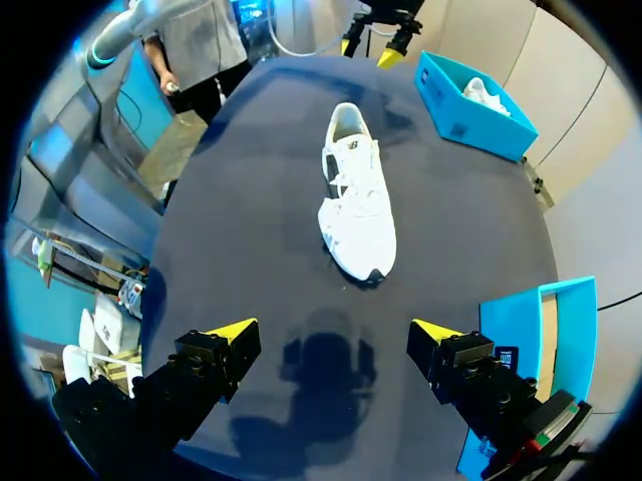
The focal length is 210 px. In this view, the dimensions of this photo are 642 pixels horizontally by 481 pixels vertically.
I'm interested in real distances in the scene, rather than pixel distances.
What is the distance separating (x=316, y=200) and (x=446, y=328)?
1.020ft

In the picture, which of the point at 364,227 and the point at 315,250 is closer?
the point at 364,227

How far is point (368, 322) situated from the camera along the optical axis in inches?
11.65

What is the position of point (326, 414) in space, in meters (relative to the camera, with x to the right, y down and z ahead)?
(-0.013, 0.253, 0.243)

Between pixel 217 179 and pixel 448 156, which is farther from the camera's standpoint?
pixel 448 156

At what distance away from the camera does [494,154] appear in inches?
17.44

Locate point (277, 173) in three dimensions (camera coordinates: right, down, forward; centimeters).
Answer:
(-11.4, -14.3, 38.7)

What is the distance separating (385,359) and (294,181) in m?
0.343

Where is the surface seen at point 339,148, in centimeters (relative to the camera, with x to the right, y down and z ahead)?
(0.7, -16.2, 32.4)

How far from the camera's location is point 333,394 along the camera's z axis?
10.08 inches

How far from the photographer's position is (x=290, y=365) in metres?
0.271

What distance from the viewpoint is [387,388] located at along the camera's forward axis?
259 mm

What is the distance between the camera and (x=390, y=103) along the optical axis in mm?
490

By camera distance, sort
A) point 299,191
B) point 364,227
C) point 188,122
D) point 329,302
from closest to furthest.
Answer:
1. point 364,227
2. point 329,302
3. point 299,191
4. point 188,122

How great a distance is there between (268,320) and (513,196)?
618 millimetres

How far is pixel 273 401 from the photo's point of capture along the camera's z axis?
247 mm

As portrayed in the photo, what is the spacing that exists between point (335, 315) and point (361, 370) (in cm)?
9.4

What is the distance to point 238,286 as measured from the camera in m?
0.310

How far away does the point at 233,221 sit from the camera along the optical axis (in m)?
0.349

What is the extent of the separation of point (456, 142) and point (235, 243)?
1.880ft

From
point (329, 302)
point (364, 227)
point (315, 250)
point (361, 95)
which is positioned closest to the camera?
point (364, 227)

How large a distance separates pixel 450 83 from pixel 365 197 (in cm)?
40.3

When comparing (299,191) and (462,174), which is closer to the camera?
(299,191)
